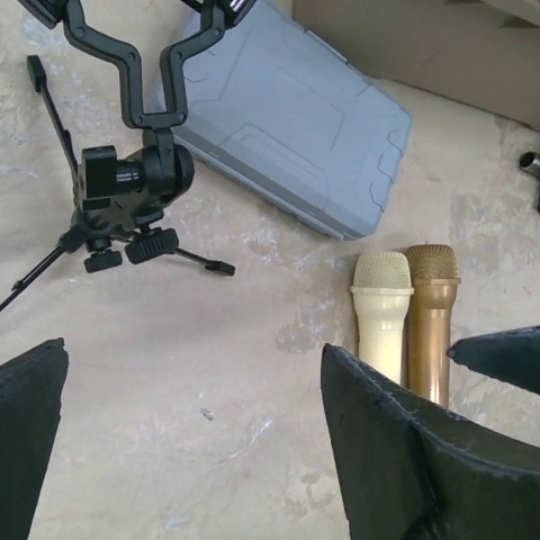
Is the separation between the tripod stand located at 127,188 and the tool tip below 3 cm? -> no
